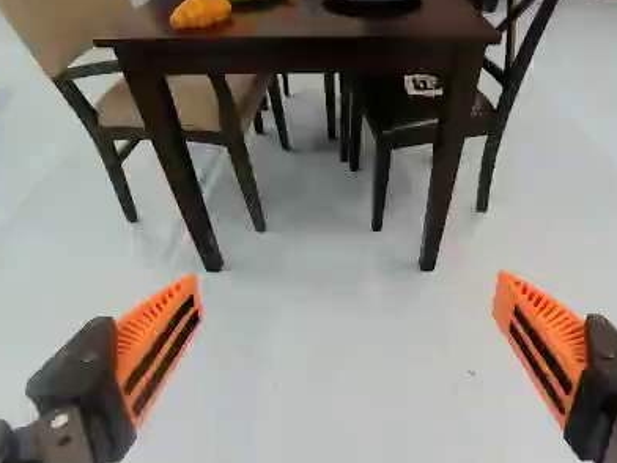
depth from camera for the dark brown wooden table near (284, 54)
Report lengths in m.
0.72 m
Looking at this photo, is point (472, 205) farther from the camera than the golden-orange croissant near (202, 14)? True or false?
True
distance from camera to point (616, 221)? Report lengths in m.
1.21 m
